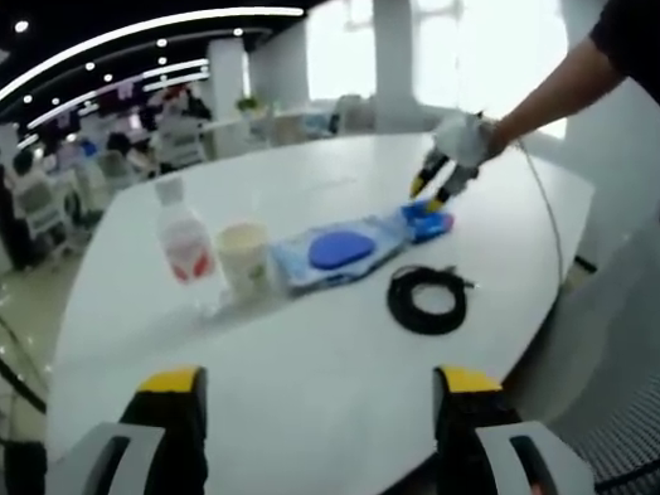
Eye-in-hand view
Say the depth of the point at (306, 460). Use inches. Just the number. 6.6
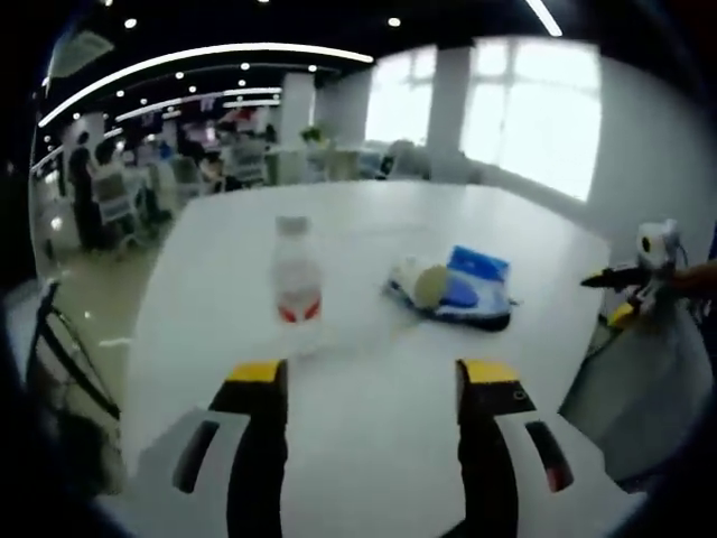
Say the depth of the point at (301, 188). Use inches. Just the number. 38.6
